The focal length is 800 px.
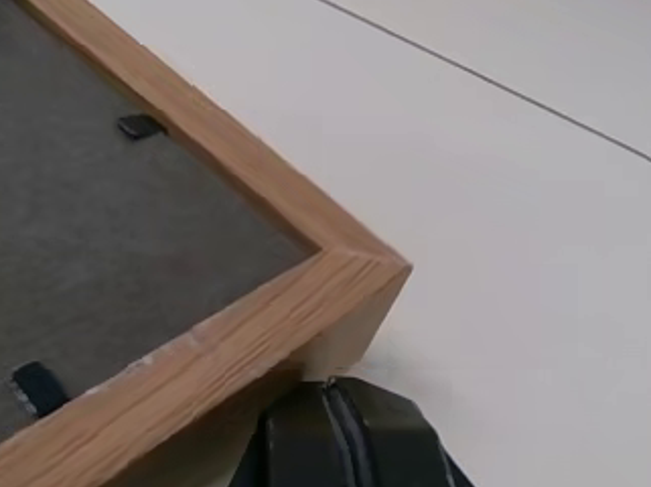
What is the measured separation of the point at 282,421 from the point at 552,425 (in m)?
0.063

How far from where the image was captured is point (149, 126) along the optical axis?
112 millimetres

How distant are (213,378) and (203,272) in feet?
0.057

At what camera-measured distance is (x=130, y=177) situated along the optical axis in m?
0.105

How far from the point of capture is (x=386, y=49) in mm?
214

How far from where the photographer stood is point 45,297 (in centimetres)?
8.7

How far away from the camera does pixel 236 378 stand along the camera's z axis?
83 mm

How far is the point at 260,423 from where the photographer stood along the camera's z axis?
3.39 inches

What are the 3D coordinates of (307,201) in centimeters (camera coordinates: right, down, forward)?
(-0.3, -0.5, 10.8)

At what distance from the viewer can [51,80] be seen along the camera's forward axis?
116mm

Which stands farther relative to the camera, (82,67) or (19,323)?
(82,67)

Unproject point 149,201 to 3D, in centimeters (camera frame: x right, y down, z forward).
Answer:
(-2.3, -0.5, 10.2)

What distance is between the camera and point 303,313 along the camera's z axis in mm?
93

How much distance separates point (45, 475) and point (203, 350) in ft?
0.072

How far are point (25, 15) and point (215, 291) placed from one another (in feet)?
0.205

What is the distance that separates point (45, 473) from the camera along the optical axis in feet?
0.227

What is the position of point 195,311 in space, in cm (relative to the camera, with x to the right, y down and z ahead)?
(-1.5, 0.8, 9.1)

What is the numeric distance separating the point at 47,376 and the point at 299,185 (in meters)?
0.045
